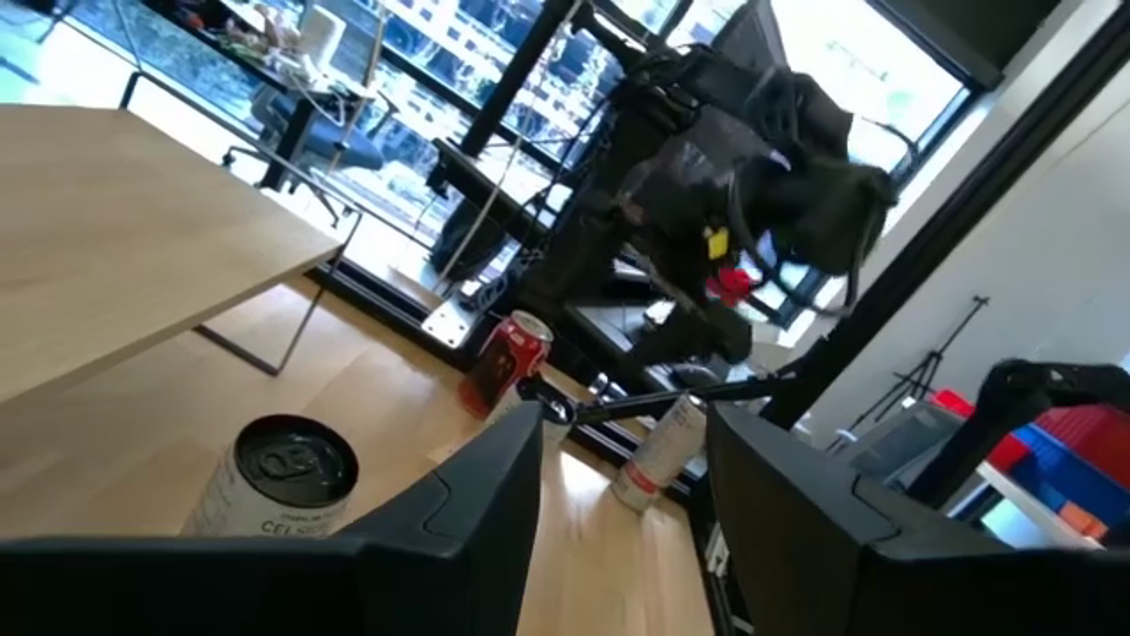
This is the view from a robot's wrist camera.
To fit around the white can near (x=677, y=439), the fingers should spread 5 cm.
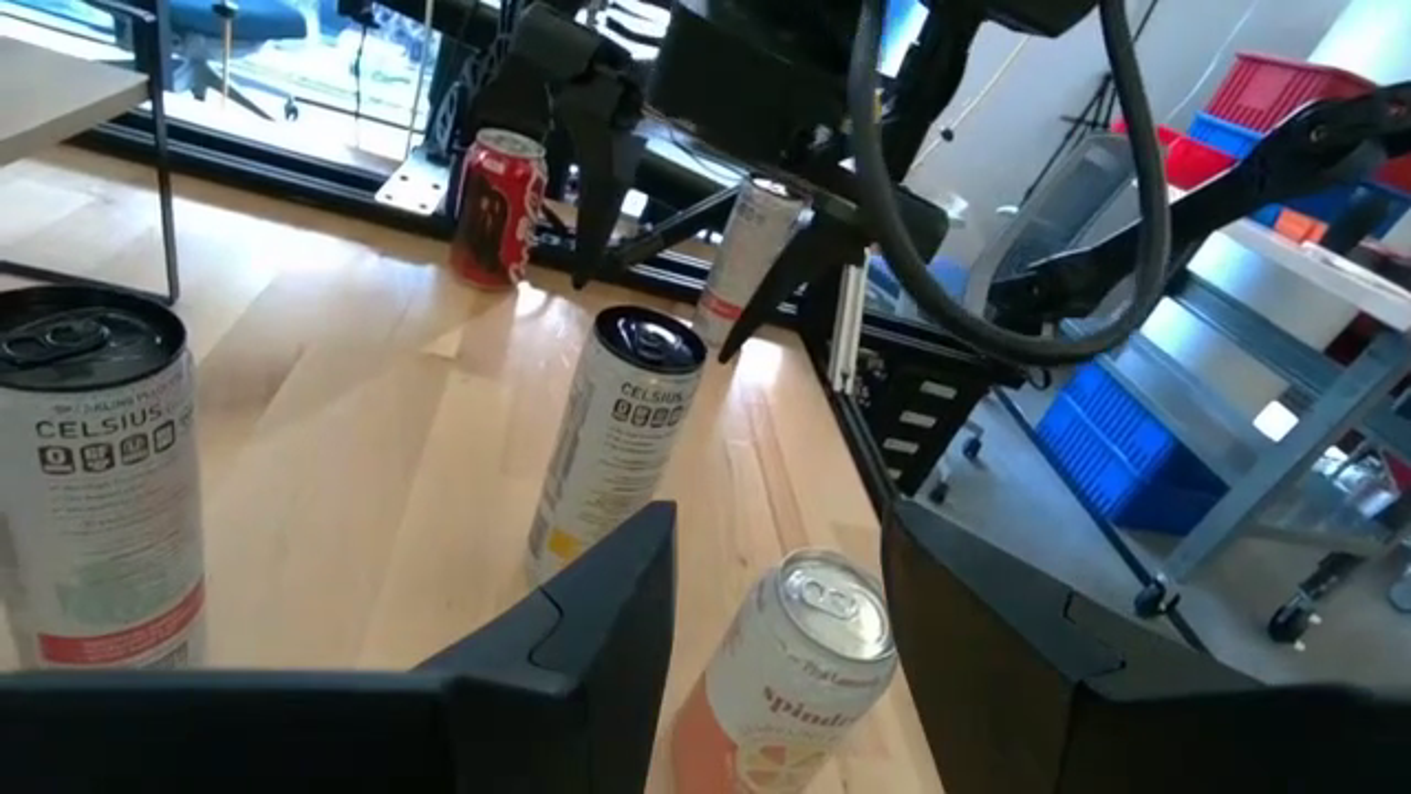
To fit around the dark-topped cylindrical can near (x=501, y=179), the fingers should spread 6 cm.
